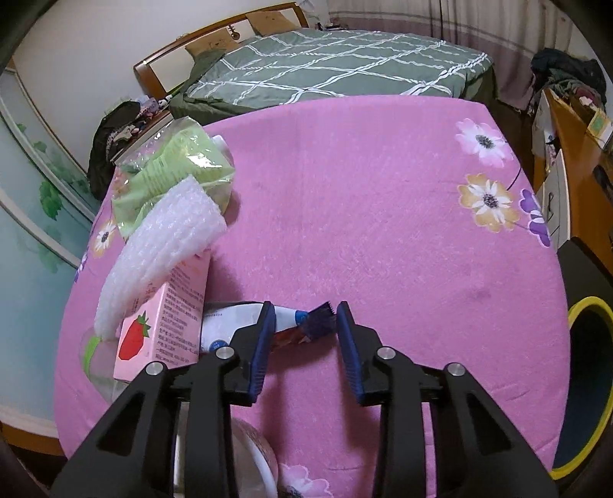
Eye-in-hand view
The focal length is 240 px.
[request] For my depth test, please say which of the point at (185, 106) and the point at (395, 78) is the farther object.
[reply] the point at (185, 106)
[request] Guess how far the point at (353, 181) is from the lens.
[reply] 8 inches
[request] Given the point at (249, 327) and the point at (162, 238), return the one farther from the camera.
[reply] the point at (162, 238)
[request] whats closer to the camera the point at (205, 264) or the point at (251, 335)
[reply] the point at (251, 335)
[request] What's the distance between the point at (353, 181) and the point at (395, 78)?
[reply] 31 inches
